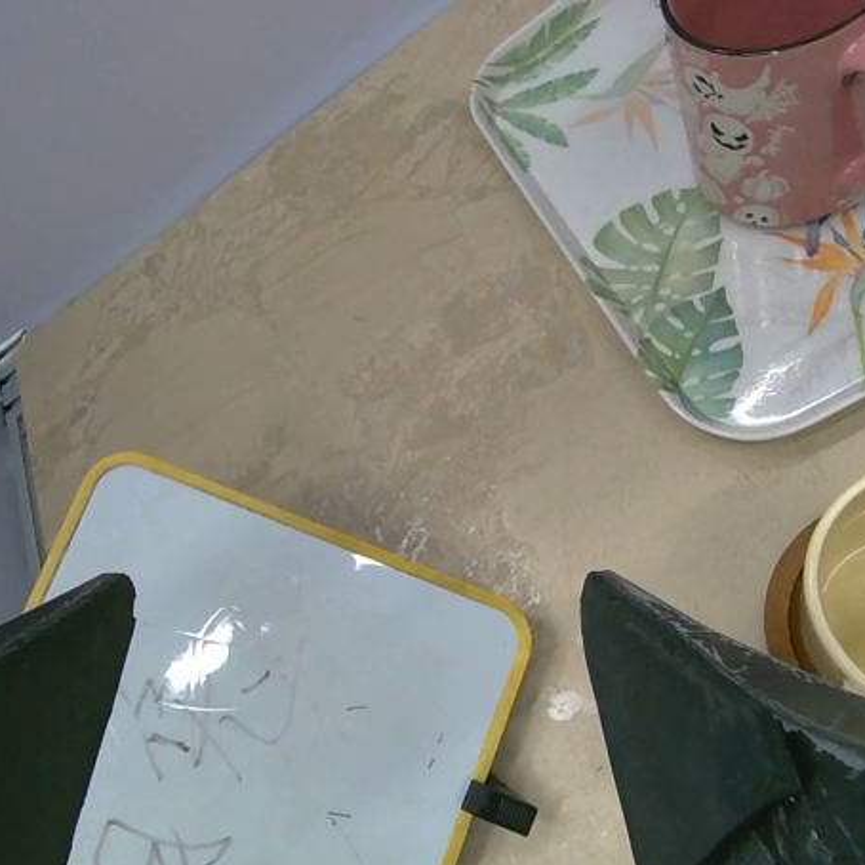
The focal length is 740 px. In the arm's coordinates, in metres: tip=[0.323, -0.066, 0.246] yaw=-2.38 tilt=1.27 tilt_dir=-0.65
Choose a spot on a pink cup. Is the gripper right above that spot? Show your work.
Pink cup: at (795, 86)
Where the gripper would land: (600, 692)
Error right in the image ≈ 0.118 m
Error up in the image ≈ 0.198 m
Image right, in the arm's axes = (cos(yaw), sin(yaw)) = (cos(-2.38), sin(-2.38)) = (-0.724, -0.690)
Image up, in the arm's axes = (-sin(yaw), cos(yaw)) = (0.690, -0.724)
Move = error right · image right + error up · image up = 0.118 · (-0.724, -0.690) + 0.198 · (0.690, -0.724) = (0.051, -0.225) m
New position = tip + move = (0.323, -0.066) + (0.051, -0.225) = (0.374, -0.291) m
Distance to move = √(0.051² + (-0.225)²) = 0.231 m
Lined up (within 0.02 m)? 0.231 ≥ 0.02, so no
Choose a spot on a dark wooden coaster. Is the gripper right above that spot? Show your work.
Dark wooden coaster: at (782, 604)
Where the gripper would land: (600, 692)
Error right in the image ≈ 0.081 m
Error up in the image ≈ 0.031 m
Image right, in the arm's axes = (cos(yaw), sin(yaw)) = (cos(-2.38), sin(-2.38)) = (-0.724, -0.690)
Image up, in the arm's axes = (-sin(yaw), cos(yaw)) = (0.690, -0.724)
Move = error right · image right + error up · image up = 0.081 · (-0.724, -0.690) + 0.031 · (0.690, -0.724) = (-0.037, -0.078) m
New position = tip + move = (0.323, -0.066) + (-0.037, -0.078) = (0.286, -0.144) m
Distance to move = √((-0.037)² + (-0.078)²) = 0.086 m
Lined up (within 0.02 m)? 0.086 ≥ 0.02, so no
